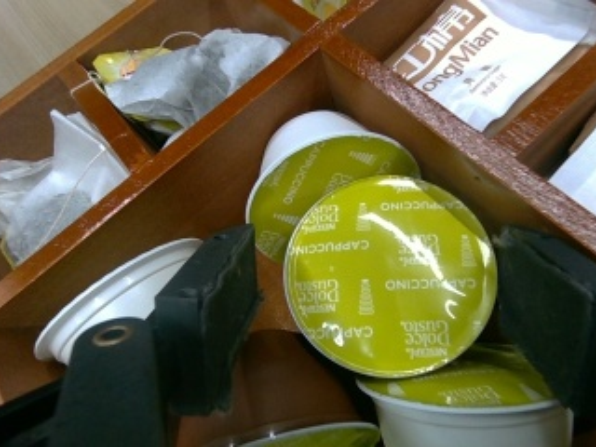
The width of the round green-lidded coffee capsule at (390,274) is 4.6 cm.
